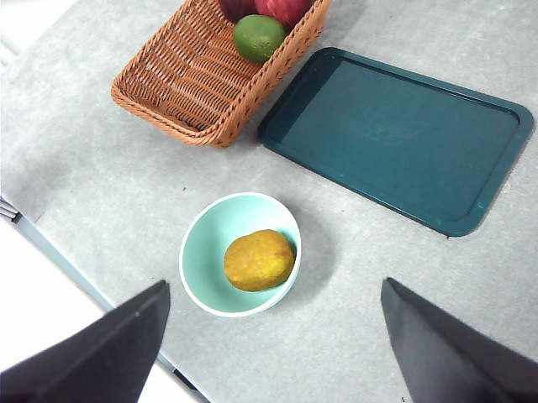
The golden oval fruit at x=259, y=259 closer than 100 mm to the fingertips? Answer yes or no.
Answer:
no
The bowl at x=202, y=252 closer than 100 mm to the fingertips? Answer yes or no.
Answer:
no
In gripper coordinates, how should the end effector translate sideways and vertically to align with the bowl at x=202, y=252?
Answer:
left 75 mm, down 116 mm
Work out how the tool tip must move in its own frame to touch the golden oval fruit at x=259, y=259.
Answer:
left 16 mm, down 107 mm, forward 205 mm
